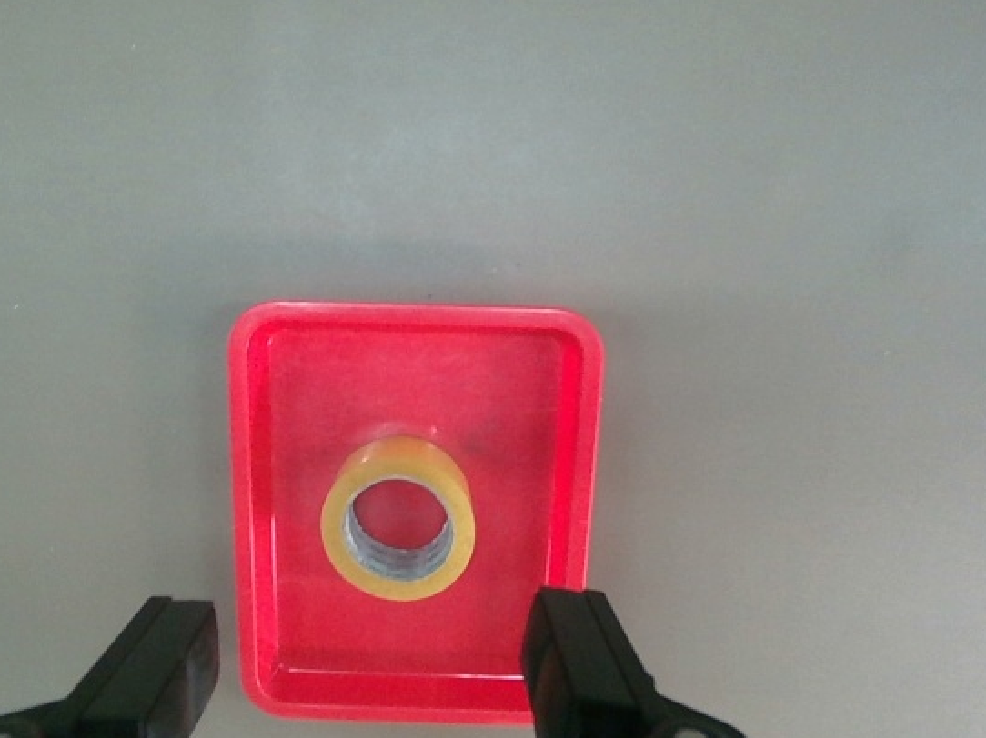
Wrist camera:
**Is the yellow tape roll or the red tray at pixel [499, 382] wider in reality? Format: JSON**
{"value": "red tray"}

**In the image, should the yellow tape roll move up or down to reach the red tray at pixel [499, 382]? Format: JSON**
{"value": "up"}

